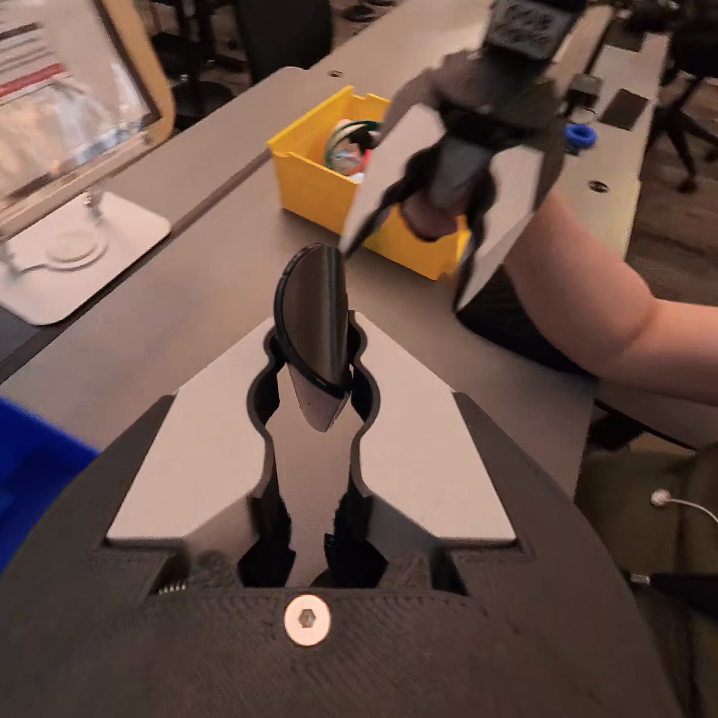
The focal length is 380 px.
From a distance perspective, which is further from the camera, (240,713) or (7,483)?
(7,483)

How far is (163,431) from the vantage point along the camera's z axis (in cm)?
8.0

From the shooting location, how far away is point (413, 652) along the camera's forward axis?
4.9 cm

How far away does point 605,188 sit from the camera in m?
0.720

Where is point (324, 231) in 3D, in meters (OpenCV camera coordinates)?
(-0.056, -0.194, 0.573)

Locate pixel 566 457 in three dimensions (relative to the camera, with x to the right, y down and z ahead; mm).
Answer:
(214, 103, 433)

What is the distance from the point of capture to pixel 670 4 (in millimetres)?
1214

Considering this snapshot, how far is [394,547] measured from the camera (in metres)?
0.071

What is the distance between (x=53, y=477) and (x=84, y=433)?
4.6 centimetres

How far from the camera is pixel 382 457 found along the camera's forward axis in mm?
79

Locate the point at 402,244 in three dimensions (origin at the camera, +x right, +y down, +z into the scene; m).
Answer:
(0.053, -0.154, 0.517)

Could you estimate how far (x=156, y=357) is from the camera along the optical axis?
0.423 m

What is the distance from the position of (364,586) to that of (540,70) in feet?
1.264

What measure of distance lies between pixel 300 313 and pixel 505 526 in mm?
66

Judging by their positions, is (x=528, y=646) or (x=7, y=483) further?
(x=7, y=483)

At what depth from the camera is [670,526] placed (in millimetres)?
400

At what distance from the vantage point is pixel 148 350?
426 mm

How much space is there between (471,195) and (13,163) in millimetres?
403

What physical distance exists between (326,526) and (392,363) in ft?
0.983

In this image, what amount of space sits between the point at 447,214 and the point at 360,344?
0.656 feet
